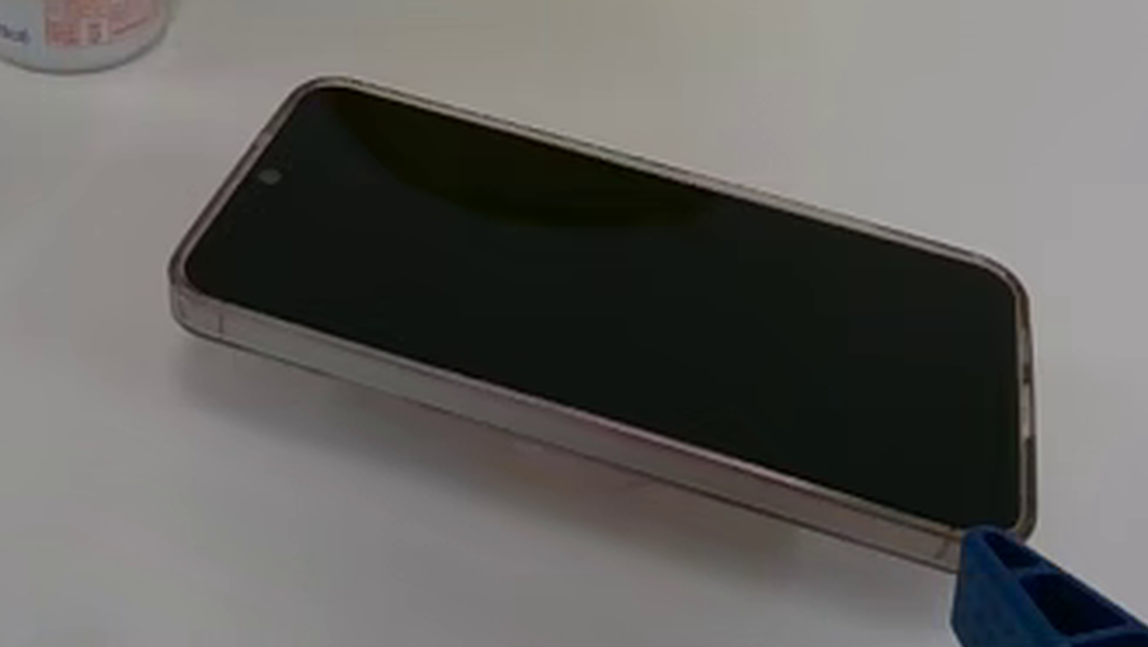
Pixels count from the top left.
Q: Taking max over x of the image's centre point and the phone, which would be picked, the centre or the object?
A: The object.
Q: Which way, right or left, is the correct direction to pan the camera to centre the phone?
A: Right.
